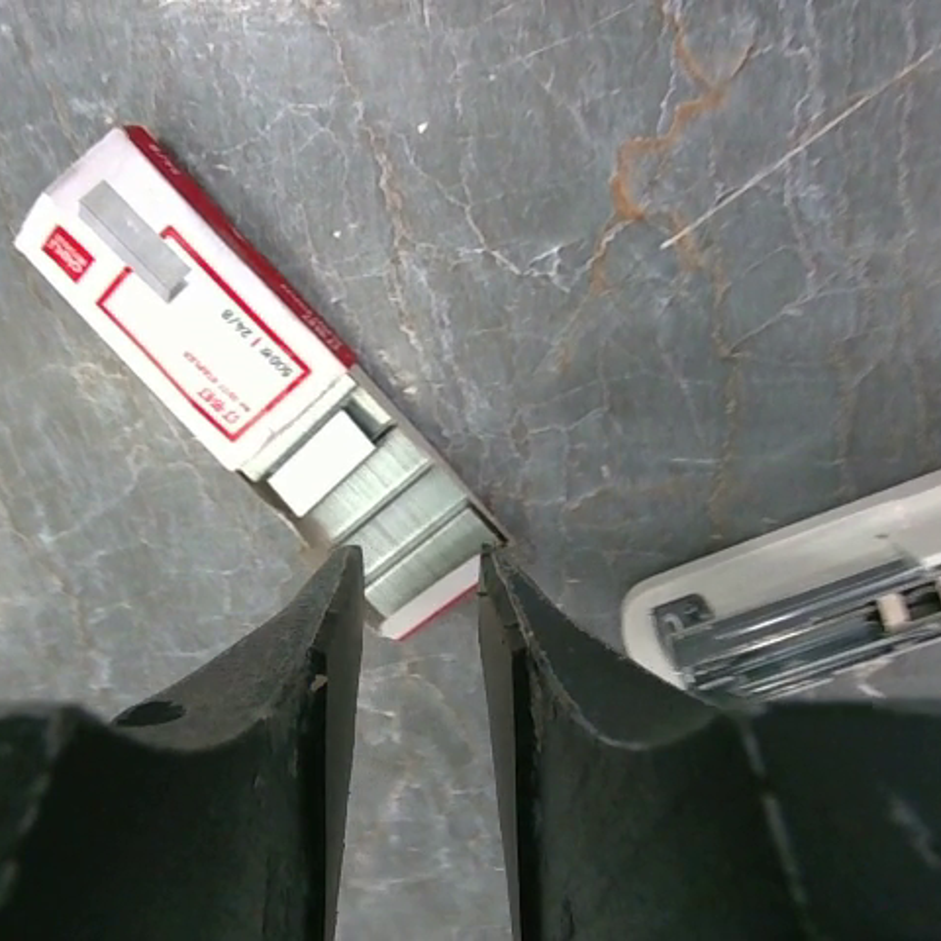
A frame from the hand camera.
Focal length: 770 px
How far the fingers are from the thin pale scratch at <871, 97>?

12.9 centimeters

